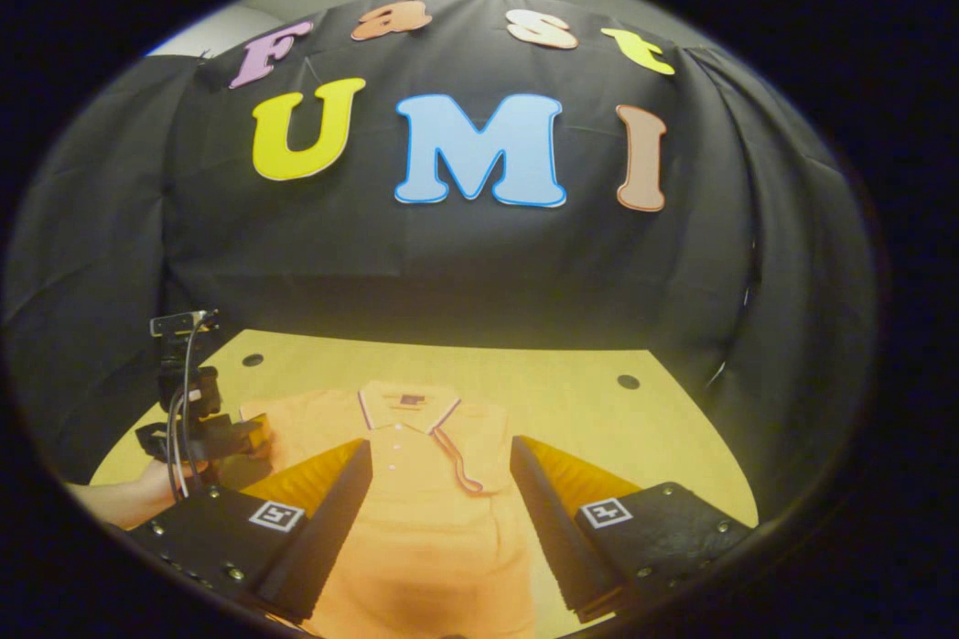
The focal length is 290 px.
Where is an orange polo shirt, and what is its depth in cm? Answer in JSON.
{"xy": [449, 532], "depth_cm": 24.8}
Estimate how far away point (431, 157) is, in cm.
52.6
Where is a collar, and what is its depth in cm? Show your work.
Pixel: (416, 406)
Opposite edges: (360, 404), (453, 411)
Span in the image = √((453 − 360)² + (411 − 404)²) = 93 px
Real span ≈ 15.3 cm
Depth = focal length × real span ÷ span in the image = 290 × 15.3 ÷ 93 = 47.7 cm
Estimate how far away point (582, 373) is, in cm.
54.3
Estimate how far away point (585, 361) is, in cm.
58.6
